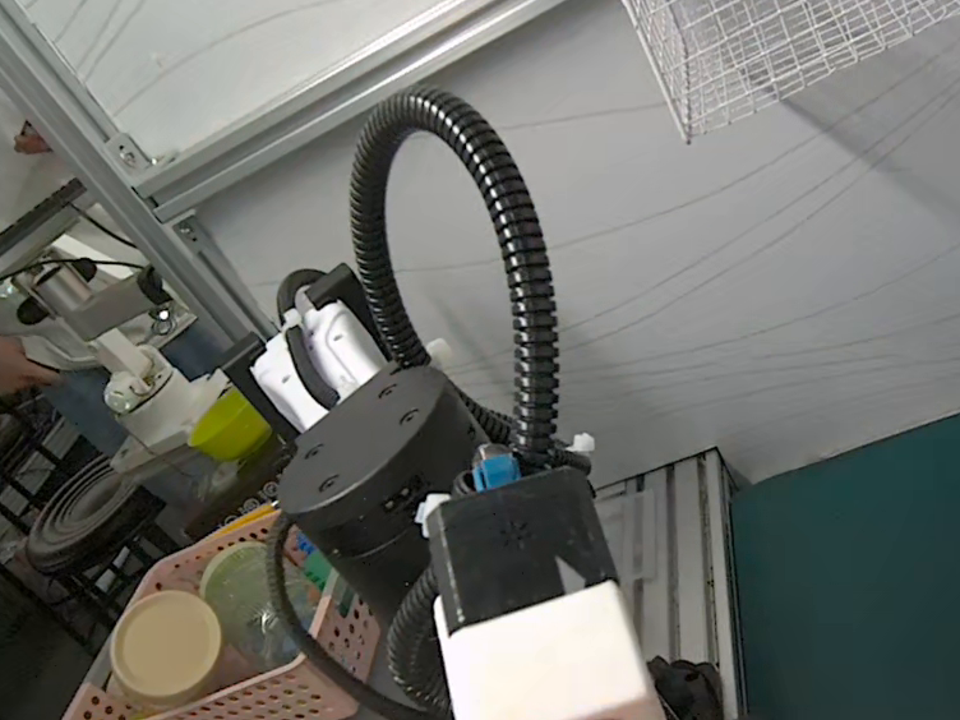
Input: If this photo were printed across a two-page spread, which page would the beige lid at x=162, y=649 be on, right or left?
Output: left
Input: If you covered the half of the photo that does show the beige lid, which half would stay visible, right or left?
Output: right
